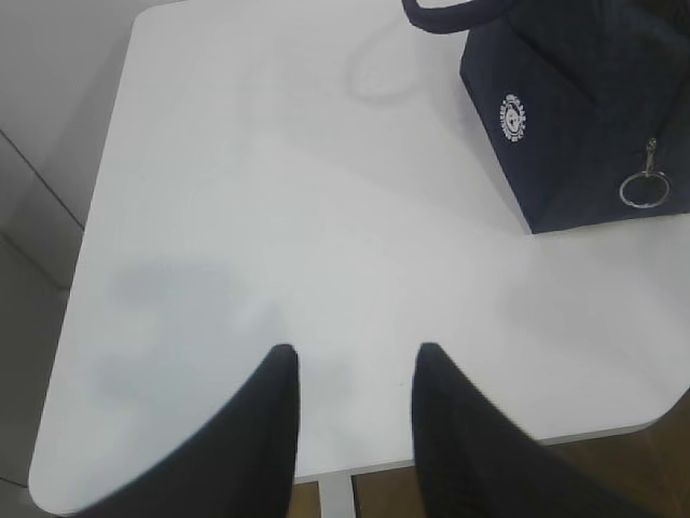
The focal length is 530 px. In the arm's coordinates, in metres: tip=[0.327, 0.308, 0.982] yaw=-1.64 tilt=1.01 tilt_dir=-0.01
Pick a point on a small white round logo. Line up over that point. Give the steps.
Small white round logo: at (513, 118)
Spot straight below the gripper: below the image
Gap right in the image ≈ 0.099 m
Gap up in the image ≈ 0.247 m
Image right, in the arm's axes = (cos(yaw), sin(yaw)) = (cos(-1.64), sin(-1.64)) = (-0.069, -0.998)
Image up, in the arm's axes = (-sin(yaw), cos(yaw)) = (0.998, -0.069)
Move = gap right * image right + gap up * image up = 0.099 * (-0.069, -0.998) + 0.247 * (0.998, -0.069) = (0.240, -0.116) m
Goal = tip + move = (0.327, 0.308) + (0.240, -0.116) = (0.567, 0.192) m
Length of the move = sqrt(0.240^2 + (-0.116)^2) = 0.267 m
Already lined up (within 0.02 m)? 0.267 >= 0.02, so no
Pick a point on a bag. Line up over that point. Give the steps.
Bag: at (578, 85)
Spot straight below the gripper: below the image
Gap right in the image ≈ 0.119 m
Gap up in the image ≈ 0.208 m
Image right, in the arm's axes = (cos(yaw), sin(yaw)) = (cos(-1.64), sin(-1.64)) = (-0.069, -0.998)
Image up, in the arm's axes = (-sin(yaw), cos(yaw)) = (0.998, -0.069)
Move = gap right * image right + gap up * image up = 0.119 * (-0.069, -0.998) + 0.208 * (0.998, -0.069) = (0.199, -0.133) m
Goal = tip + move = (0.327, 0.308) + (0.199, -0.133) = (0.526, 0.175) m
Length of the move = sqrt(0.199^2 + (-0.133)^2) = 0.239 m
Already lined up (within 0.02 m)? 0.239 >= 0.02, so no
